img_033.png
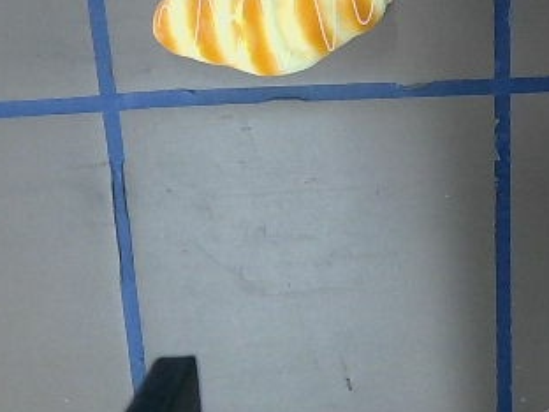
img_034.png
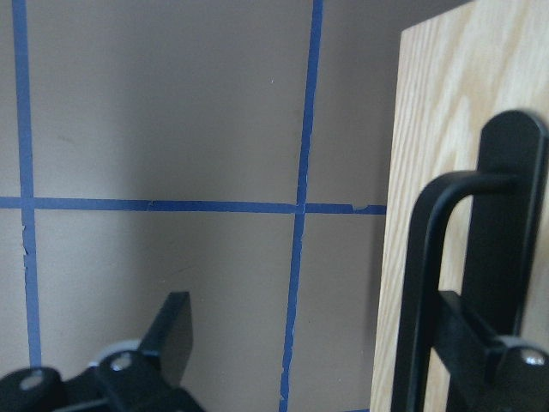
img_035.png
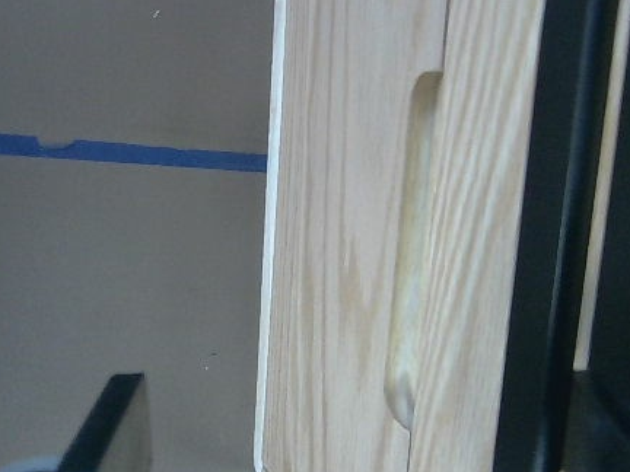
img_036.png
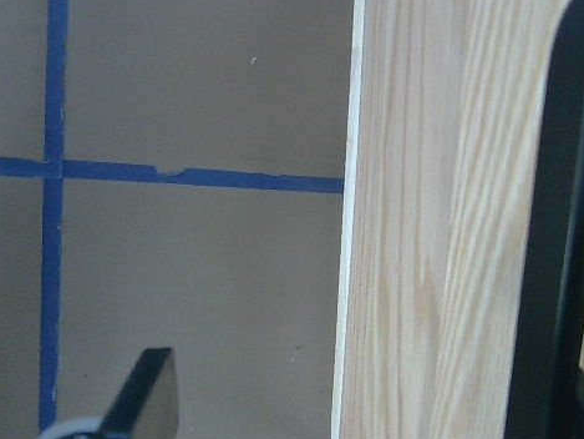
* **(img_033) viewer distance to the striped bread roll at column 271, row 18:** 46.0 cm
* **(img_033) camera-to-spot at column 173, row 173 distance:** 51.9 cm
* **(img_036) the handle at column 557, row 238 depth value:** 11.6 cm
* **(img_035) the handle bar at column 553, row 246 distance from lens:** 13.0 cm
